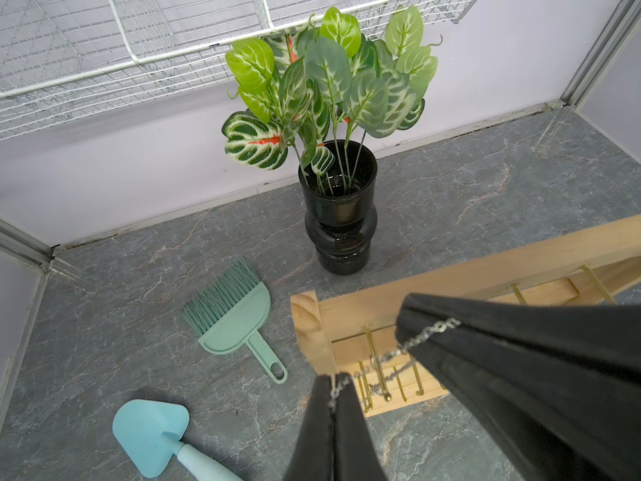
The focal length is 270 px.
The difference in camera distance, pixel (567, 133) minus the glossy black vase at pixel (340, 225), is 20.7 cm.
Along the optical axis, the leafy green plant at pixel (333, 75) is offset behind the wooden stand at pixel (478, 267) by 11.6 cm.
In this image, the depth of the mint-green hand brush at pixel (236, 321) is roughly 41.7 cm.
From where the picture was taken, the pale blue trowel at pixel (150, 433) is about 35.3 cm away.
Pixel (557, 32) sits 49.2 cm from the camera.
